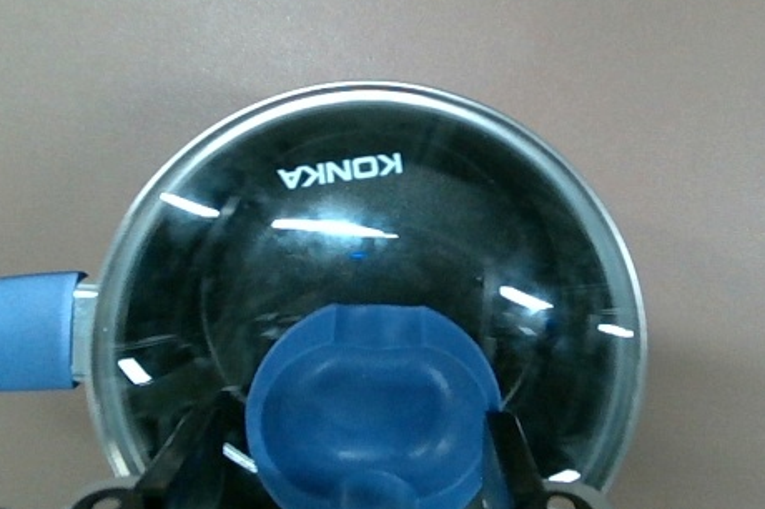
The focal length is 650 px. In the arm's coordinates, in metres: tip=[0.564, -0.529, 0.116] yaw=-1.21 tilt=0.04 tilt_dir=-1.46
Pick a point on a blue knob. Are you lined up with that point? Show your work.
Blue knob: pixel (373, 415)
Going straight down, the gripper lands at: (352, 438)
Error right in the picture ≈ 0.006 m
Error up in the picture ≈ 0.014 m
Picture right, in the arm's axes = (cos(yaw), sin(yaw)) = (cos(-1.21), sin(-1.21)) = (0.353, -0.936)
Picture up, in the arm's axes = (-sin(yaw), cos(yaw)) = (0.936, 0.353)
Move = error right × picture right + error up × picture up = 0.006 × (0.353, -0.936) + 0.014 × (0.936, 0.353) = (0.015, -0.001) m
New position = tip + move = (0.564, -0.529) + (0.015, -0.001) = (0.579, -0.530) m
Length of the move = √(0.015² + (-0.001)²) = 0.015 m
Lined up (within 0.02 m)? 0.015 < 0.02, so yes
